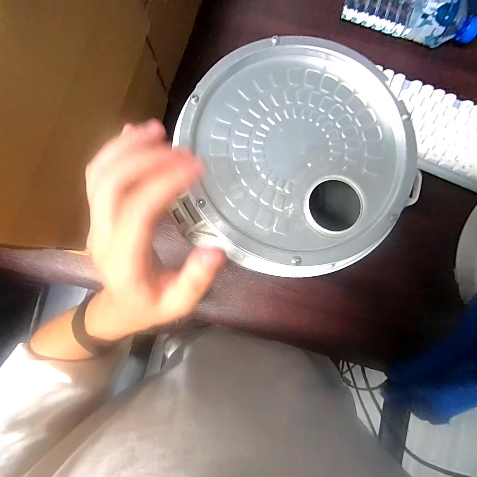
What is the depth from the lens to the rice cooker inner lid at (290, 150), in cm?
19.6
